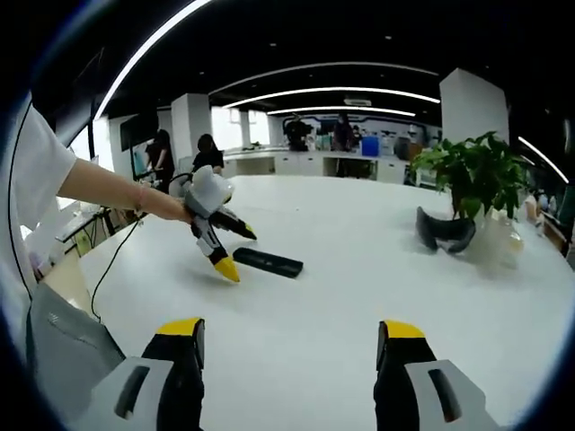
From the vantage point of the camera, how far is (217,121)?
3901mm

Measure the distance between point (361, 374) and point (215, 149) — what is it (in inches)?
97.38

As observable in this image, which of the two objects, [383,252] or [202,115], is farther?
[202,115]

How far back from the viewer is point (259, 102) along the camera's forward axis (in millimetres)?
4541

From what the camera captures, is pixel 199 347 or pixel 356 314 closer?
pixel 199 347

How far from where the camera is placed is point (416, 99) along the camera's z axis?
2935 mm

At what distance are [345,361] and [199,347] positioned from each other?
0.610 ft

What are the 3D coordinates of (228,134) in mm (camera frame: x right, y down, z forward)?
(-1537, -2445, 4251)

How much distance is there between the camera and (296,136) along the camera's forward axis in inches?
125.52

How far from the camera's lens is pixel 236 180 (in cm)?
113.1

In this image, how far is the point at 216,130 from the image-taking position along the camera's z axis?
154.67 inches

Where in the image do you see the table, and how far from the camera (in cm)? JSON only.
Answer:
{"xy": [359, 296], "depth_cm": 28.1}

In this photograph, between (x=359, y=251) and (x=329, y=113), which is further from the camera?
(x=329, y=113)

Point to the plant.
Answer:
(476, 175)

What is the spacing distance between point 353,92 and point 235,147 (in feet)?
11.496

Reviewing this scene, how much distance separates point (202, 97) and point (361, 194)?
3913 millimetres

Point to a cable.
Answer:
[112,260]

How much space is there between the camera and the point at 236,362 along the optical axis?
0.190m

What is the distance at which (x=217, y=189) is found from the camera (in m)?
0.296

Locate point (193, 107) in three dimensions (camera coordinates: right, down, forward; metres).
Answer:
(-1.866, -2.406, 2.811)
